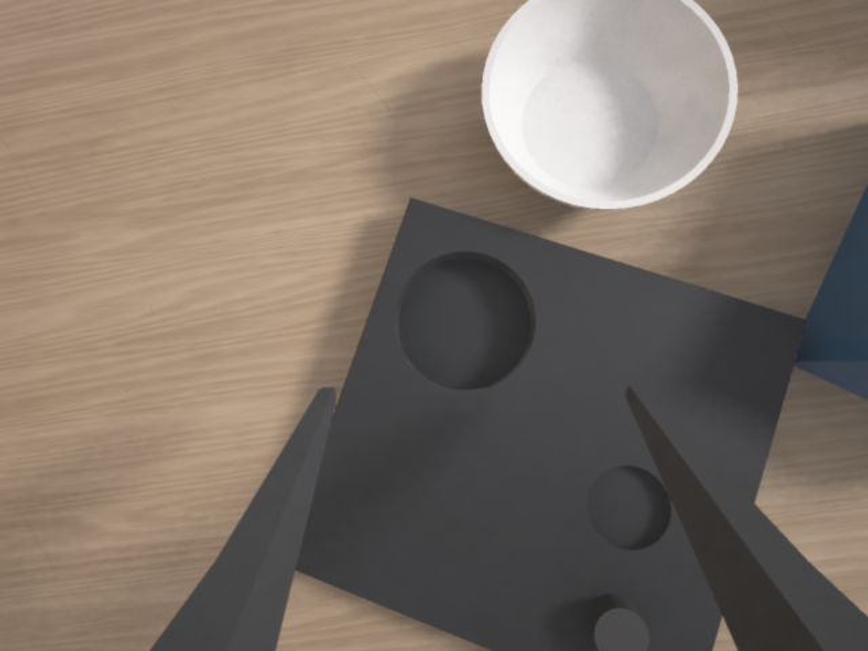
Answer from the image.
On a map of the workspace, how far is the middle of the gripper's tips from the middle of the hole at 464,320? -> 2.3 cm
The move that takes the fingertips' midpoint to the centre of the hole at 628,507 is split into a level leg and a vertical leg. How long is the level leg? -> 6.2 cm
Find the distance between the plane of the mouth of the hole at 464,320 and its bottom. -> 1.0 cm
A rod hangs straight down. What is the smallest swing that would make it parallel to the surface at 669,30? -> 30°
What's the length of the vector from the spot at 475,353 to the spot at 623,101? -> 10.8 cm
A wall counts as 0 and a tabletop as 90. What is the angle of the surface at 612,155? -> 90°
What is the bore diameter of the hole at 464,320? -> 4.9 cm
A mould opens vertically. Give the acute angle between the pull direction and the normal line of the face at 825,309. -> 90°
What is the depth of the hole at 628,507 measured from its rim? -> 0.3 cm
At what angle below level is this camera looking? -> 83°
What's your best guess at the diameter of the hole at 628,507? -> 2.7 cm
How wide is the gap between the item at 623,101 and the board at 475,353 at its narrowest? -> 1.3 cm
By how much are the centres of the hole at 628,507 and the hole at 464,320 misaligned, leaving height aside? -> 8.1 cm
